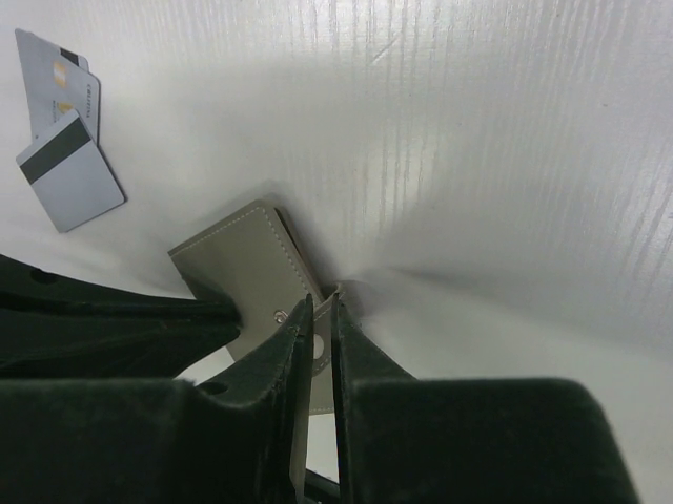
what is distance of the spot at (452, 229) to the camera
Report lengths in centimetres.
Approx. 14.8 cm.
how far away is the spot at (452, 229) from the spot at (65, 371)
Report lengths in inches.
Approx. 6.2 in.
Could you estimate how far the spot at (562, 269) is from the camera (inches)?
Approx. 5.4 in.
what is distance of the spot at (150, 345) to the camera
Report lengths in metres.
Approx. 0.174 m.
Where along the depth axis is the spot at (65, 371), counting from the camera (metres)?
Approx. 0.161 m.
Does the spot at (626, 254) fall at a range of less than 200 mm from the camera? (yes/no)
Yes.
